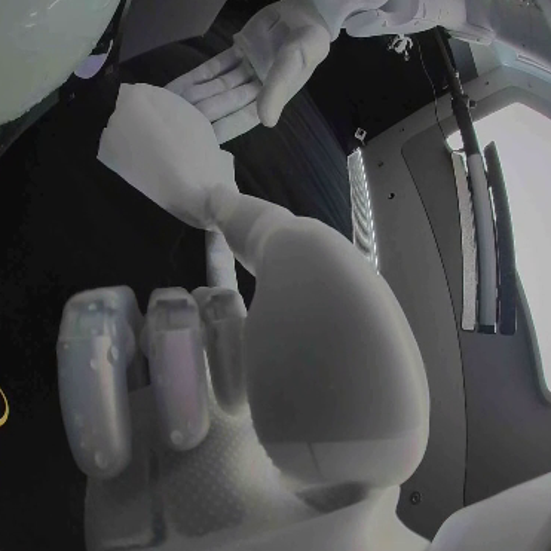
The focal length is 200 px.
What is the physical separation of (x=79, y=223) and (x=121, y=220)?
12.3 centimetres

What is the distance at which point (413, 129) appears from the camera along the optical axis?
1.858 metres

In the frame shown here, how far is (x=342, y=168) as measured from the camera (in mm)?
2332

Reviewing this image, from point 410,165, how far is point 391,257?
3.071 feet

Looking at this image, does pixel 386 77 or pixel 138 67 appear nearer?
pixel 138 67

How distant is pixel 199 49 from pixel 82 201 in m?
1.064

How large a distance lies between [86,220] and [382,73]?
287.9 cm

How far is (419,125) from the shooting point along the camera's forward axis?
1.803m

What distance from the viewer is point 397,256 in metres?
1.502

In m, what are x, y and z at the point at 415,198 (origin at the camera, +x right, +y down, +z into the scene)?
(1.306, -0.560, 1.564)

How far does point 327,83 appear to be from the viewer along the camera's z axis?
6.784 ft

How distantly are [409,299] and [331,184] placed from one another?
3.613ft

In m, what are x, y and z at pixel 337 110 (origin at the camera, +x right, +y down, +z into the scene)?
(0.878, -1.772, 2.295)

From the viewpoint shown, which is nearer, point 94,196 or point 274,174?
point 94,196

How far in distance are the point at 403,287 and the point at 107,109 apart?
73.60 inches

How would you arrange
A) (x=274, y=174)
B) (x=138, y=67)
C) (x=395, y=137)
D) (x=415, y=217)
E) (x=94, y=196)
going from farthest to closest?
(x=395, y=137)
(x=415, y=217)
(x=274, y=174)
(x=138, y=67)
(x=94, y=196)

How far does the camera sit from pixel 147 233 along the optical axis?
518 millimetres

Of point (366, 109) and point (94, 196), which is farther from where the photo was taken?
point (366, 109)

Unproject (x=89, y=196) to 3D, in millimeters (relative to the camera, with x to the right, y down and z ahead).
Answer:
(-508, -174, 383)

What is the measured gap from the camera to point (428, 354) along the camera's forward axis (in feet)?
3.421

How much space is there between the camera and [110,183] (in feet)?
1.433

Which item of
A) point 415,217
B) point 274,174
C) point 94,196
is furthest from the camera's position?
point 415,217

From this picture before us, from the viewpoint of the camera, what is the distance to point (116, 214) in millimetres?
446
